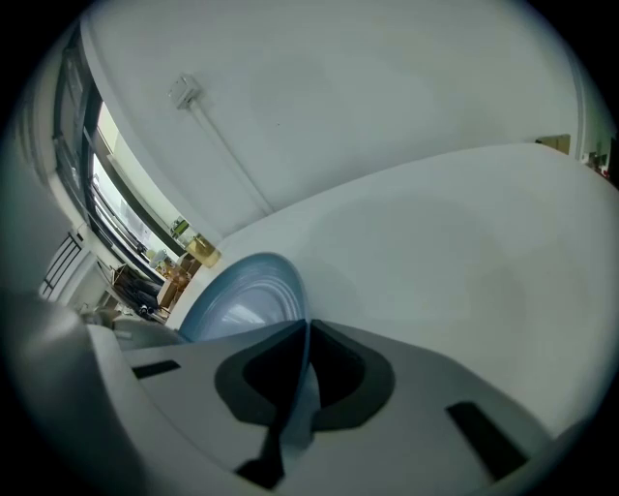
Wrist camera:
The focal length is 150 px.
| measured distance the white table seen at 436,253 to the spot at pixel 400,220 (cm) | 7.1 |
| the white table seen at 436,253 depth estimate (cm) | 13.0 |
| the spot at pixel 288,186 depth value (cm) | 43.7 |
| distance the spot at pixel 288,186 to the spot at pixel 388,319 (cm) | 43.7 |
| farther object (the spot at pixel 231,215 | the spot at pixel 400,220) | spot at pixel 231,215 |
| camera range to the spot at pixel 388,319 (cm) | 11.8 |
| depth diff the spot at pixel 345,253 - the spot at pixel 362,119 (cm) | -9.5 |
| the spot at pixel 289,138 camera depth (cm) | 33.9 |
